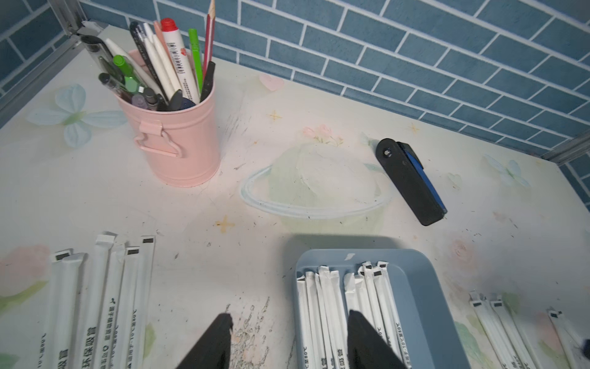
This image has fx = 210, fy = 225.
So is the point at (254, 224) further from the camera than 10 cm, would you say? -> Yes.
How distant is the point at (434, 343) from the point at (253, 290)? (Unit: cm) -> About 22.9 cm.
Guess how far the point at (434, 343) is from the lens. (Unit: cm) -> About 25.2 cm.
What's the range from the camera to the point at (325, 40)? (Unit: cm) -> About 41.8 cm.
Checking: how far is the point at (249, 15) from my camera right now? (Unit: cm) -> About 39.5 cm.
